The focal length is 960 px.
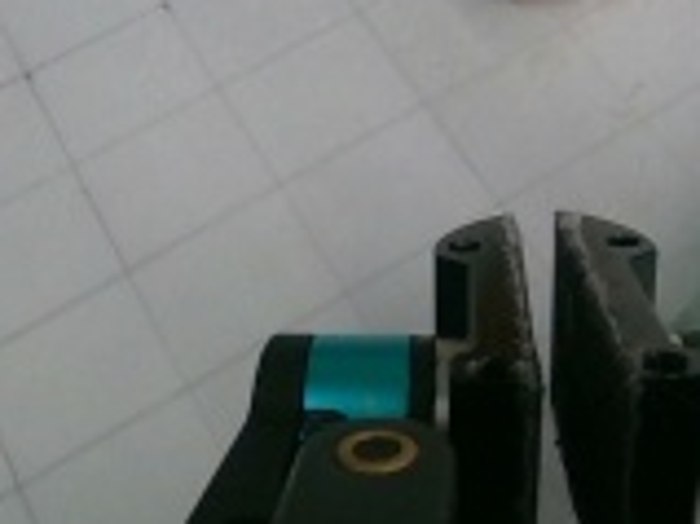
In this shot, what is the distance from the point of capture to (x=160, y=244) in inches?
5.27

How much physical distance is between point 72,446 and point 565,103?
0.263 feet

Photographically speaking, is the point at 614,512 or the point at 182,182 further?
the point at 182,182

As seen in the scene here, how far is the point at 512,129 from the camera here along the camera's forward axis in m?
0.132

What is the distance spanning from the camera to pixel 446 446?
0.214ft

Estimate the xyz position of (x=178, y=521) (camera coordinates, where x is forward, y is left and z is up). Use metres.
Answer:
(0.118, 0.020, -0.032)

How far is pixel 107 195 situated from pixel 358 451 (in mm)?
83

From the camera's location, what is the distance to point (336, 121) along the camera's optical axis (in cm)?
13.7

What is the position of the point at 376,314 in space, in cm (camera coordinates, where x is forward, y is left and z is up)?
(12.4, -0.4, -0.7)

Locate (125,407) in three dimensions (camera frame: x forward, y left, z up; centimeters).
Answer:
(12.5, 2.8, -1.9)

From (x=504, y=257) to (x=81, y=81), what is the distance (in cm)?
8.7

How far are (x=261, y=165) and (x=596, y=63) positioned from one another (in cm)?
5.0

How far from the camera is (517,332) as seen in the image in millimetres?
76

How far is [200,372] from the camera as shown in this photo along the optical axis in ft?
0.411

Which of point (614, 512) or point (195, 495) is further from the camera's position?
point (195, 495)

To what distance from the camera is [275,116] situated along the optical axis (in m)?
0.139

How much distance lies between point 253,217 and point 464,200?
29 mm

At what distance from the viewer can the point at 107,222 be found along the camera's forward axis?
0.449ft

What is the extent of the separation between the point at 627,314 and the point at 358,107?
71mm

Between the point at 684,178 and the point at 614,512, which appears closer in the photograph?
the point at 614,512

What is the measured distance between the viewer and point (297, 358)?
8.0 centimetres
